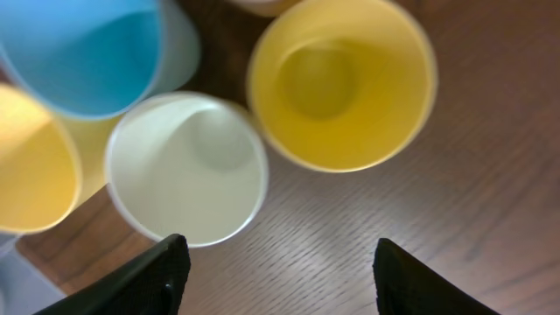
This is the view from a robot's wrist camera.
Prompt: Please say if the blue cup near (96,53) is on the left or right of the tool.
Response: Confirmed: left.

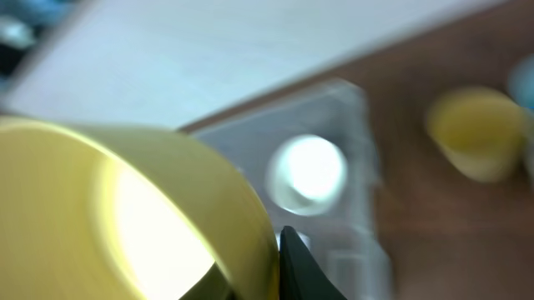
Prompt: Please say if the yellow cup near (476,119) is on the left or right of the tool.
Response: Confirmed: right.

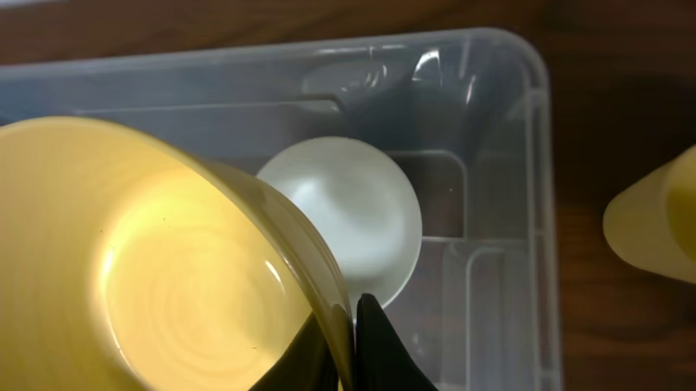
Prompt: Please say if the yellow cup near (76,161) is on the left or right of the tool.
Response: Confirmed: left.

